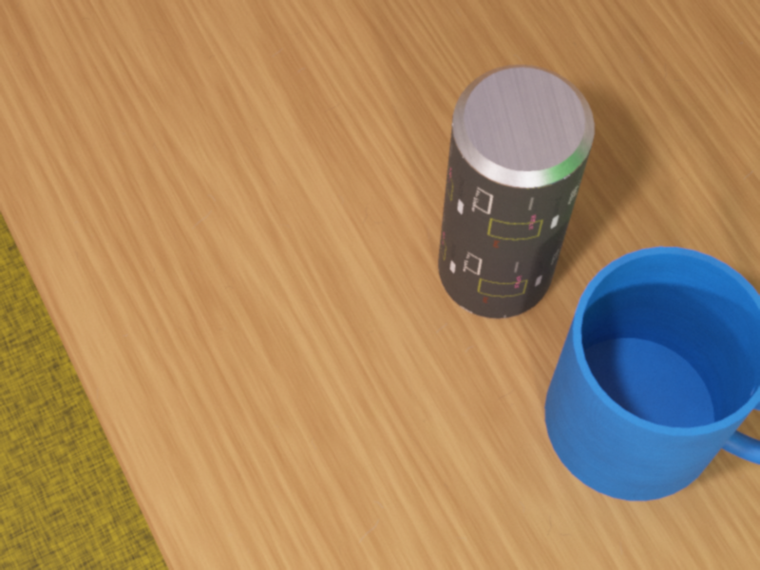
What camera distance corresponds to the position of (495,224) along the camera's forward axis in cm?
51.8

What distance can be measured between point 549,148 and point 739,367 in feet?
0.427

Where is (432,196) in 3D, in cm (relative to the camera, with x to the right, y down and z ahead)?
(2.5, -4.2, 63.2)

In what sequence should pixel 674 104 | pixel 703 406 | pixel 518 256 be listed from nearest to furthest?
pixel 518 256 → pixel 703 406 → pixel 674 104

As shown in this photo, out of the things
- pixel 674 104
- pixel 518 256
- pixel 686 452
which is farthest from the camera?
pixel 674 104

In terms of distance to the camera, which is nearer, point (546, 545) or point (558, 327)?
point (546, 545)

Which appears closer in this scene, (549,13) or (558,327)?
(558,327)

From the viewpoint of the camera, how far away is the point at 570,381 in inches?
20.40

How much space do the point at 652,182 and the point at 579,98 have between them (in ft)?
0.490

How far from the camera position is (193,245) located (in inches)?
24.44

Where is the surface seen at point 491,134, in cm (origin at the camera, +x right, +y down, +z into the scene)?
(4.1, -5.6, 49.1)

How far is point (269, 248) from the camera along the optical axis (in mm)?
620

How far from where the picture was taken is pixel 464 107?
49.6 cm

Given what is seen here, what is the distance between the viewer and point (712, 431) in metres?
0.488

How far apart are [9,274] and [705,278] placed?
1097mm

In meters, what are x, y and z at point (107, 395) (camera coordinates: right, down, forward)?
(-0.121, 0.049, 0.590)

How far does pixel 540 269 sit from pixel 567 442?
0.241 ft

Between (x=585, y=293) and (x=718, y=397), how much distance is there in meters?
0.104

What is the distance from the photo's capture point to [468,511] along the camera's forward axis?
57.0 centimetres

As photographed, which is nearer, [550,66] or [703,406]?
[703,406]

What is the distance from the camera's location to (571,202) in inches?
20.56

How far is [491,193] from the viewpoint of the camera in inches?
19.57

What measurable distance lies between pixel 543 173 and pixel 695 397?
0.157 meters
